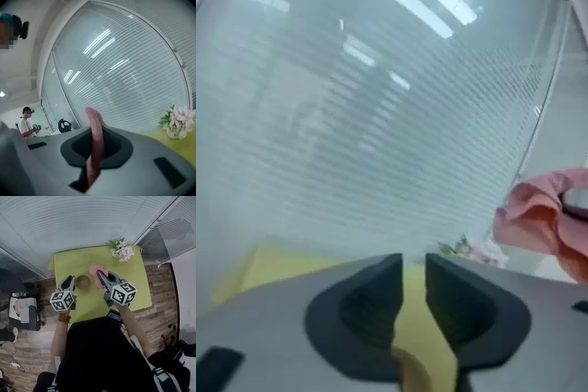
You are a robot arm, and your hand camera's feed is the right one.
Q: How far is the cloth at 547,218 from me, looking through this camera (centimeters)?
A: Maybe 12.0cm.
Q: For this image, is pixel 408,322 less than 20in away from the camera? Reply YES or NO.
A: YES
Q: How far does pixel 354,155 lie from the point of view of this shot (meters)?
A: That's 0.376m.
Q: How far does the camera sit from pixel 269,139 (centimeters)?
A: Close to 30.8cm.
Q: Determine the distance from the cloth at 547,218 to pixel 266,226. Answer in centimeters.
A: Roughly 51.4cm in a straight line.
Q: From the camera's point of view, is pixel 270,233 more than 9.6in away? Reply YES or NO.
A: YES
